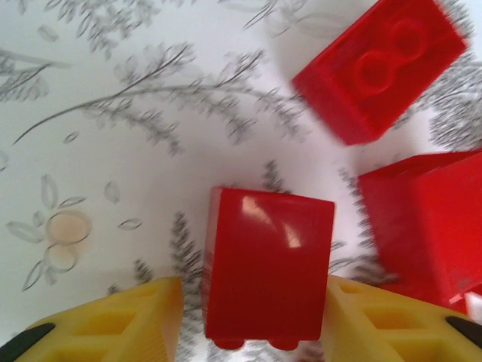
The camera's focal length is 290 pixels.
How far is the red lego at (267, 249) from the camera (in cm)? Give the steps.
Physical size: about 3.9 cm
Edge pixels: (258, 340), (274, 192)
Apparent size = sqrt((274 - 258)^2 + (340 - 192)^2) = 149 px
Depth = focal length * physical size / apparent size = 290 * 3.9 / 149 = 7.6 cm
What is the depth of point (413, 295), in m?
0.103
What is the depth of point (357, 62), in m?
0.091
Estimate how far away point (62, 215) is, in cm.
9.6
